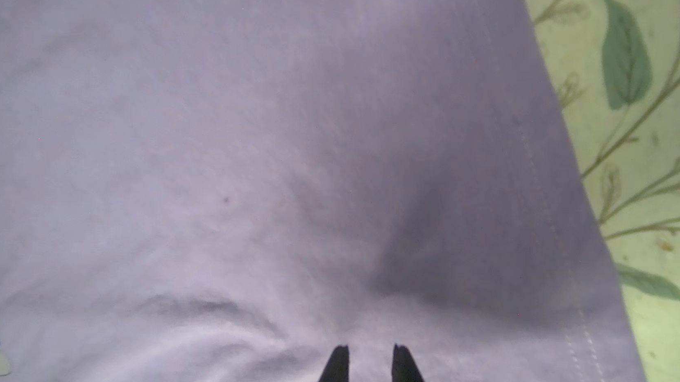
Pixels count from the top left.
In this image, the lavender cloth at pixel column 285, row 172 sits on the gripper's left.
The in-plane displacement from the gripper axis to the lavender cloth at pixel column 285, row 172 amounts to 1.4 in to the left and 1.9 in up.
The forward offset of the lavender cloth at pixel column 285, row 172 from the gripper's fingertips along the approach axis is 1.8 in.
